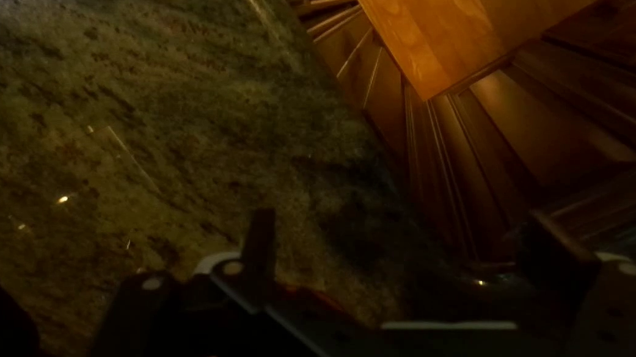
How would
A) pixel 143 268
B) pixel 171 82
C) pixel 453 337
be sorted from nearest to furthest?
pixel 453 337 < pixel 171 82 < pixel 143 268

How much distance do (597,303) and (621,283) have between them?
0.068ft

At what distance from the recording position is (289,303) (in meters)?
0.095

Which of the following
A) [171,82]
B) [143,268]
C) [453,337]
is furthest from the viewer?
[143,268]

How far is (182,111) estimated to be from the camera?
341mm

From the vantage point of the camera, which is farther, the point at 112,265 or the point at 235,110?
the point at 112,265

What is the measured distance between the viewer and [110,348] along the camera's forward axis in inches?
3.42

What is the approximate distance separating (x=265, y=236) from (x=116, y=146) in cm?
27.5

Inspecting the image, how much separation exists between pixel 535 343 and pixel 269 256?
70 millimetres

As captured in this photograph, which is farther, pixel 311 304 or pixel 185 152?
pixel 185 152

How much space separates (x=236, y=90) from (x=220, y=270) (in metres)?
0.234

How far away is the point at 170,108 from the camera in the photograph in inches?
13.48

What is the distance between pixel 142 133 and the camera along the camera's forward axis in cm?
35.4

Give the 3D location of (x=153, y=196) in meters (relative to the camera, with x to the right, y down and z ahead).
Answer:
(-0.139, 0.015, 0.377)

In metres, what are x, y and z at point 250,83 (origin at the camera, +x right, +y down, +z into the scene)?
(-0.049, -0.069, 0.325)

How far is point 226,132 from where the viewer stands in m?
0.342

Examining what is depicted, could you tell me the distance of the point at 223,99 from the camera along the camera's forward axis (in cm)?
33.2

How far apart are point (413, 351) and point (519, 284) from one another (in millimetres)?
303

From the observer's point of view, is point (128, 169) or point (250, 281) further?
point (128, 169)

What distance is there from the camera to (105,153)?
36.8 centimetres

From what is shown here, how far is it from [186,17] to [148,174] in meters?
0.133

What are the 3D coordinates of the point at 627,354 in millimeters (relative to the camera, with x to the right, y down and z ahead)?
(55, 31, 81)

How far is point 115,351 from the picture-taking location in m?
0.086
